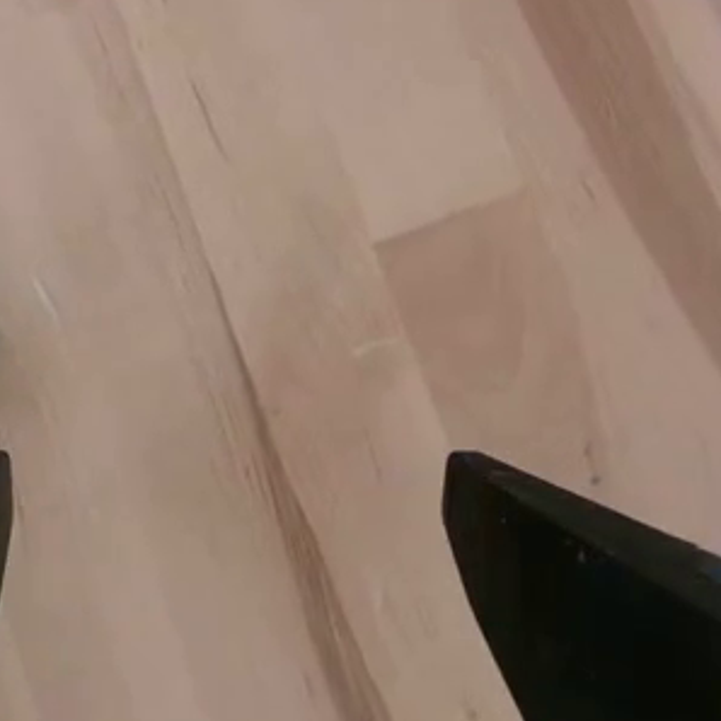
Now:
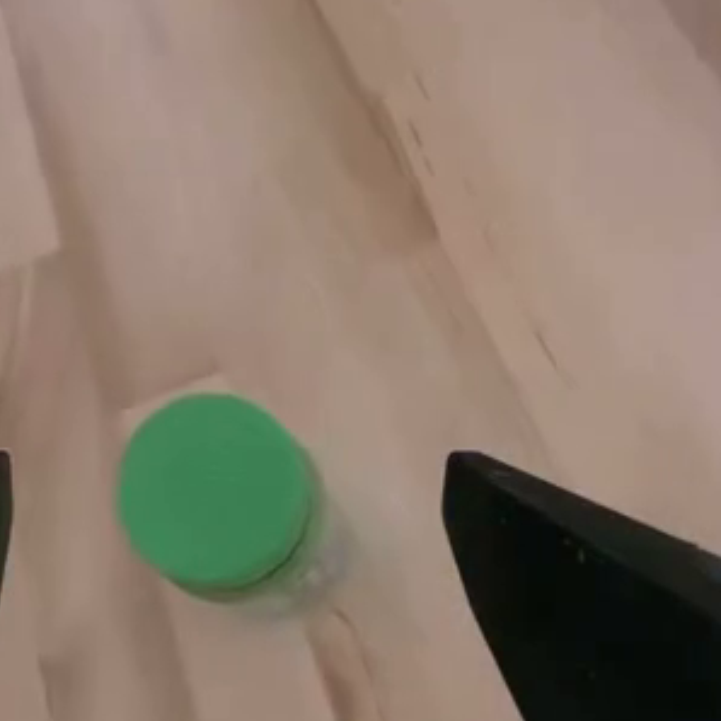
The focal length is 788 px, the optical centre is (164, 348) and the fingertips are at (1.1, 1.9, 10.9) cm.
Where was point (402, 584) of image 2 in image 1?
[42, 378]
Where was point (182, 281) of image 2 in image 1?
out of view
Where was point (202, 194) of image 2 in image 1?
out of view
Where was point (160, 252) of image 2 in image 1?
out of view
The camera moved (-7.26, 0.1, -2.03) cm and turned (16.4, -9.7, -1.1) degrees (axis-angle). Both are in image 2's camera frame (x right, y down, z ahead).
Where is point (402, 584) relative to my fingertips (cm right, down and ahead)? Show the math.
Same point in image 1: (42, 378)
Lens distortion: small
Corrected for the turn = (42, 378) rotated by (-16.4, 9.7, 1.1) degrees = (172, 610)
Parallax in x = 172 - 402 = -230 px
Pixels from centre = 172 - 164 = 8 px
Depth = (focal length * move right - pixels from centre * move ahead) / parallax = (788 * (-7.26) - 8 * (-2.03)) / (-230) = (-5720.88 - (-16.24)) / (-230) = -5704.64 / (-230) = 24.8 cm
Right of the camera = (x - centre x) * depth / focal length = (402 - 164) * 24.8 / 788 = 7.5 cm
Down from the camera = (y - centre y) * depth / focal length = (584 - 348) * 24.8 / 788 = 7.4 cm
Offset = (right, down, depth) - fingertips = (7.5, 7.4, 24.8) - (1.1, 1.9, 10.9) = (6.4, 5.5, 13.9) cm
Between the fingers? no
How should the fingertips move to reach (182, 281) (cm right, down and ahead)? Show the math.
Same point in image 1: out of view, so can't triangulate
Estimated depth ~ 31.0 cm
Right of the camera = (x - centre x) * depth / focal length = (182 - 164) * 31.0 / 788 = 0.7 cm
Down from the camera = (y - centre y) * depth / focal length = (281 - 348) * 31.0 / 788 = -2.6 cm
Offset = (right, down, depth) - fingertips = (0.7, -2.6, 31.0) - (1.1, 1.9, 10.9) = (-0.4, -4.5, 20.1) cm
Between the fingers? no
